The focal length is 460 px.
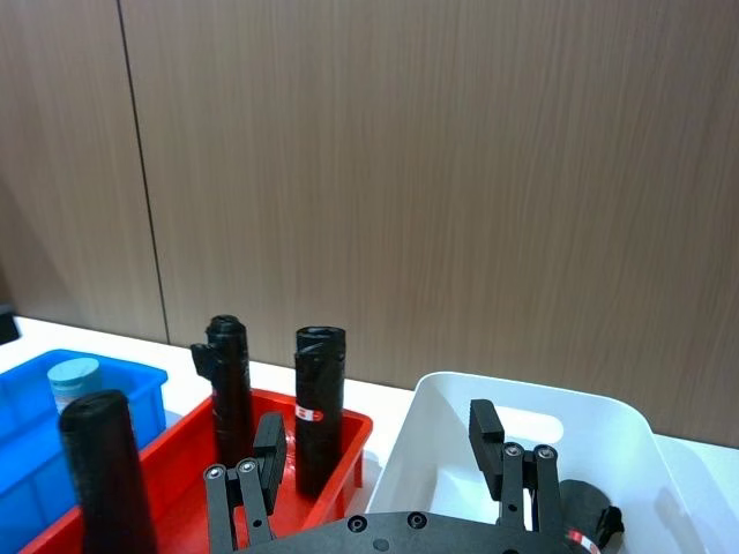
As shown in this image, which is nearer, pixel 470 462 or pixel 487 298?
pixel 470 462

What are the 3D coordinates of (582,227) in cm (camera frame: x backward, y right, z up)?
(-49.4, 23.5, 5.5)

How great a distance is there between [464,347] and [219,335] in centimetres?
30.7

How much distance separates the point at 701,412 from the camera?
515 millimetres

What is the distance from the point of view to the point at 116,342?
738 mm

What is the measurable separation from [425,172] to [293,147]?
0.556ft

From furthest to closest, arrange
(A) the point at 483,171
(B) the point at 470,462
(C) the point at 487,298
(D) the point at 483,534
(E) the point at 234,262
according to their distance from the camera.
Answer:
1. (E) the point at 234,262
2. (C) the point at 487,298
3. (A) the point at 483,171
4. (B) the point at 470,462
5. (D) the point at 483,534

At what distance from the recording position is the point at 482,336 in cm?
57.0

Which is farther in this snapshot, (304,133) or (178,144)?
(178,144)

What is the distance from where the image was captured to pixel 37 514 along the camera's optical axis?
38.5cm

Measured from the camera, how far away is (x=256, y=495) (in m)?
0.126

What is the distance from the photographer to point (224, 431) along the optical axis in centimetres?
45.6

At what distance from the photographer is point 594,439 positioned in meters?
0.413

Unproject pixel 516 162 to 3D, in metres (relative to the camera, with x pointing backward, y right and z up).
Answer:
(-0.495, 0.163, 0.126)

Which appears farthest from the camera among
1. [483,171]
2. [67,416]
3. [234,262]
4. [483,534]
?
[234,262]

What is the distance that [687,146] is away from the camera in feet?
1.444

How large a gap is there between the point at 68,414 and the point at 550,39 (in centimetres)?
52.1

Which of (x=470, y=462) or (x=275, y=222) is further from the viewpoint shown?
(x=275, y=222)

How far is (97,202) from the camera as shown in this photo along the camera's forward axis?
2.257ft

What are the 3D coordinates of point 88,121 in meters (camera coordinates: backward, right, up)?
(-0.647, -0.401, 0.225)

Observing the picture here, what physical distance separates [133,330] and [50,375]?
0.882ft

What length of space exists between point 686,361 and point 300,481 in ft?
1.434

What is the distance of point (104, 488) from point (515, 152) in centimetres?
47.6
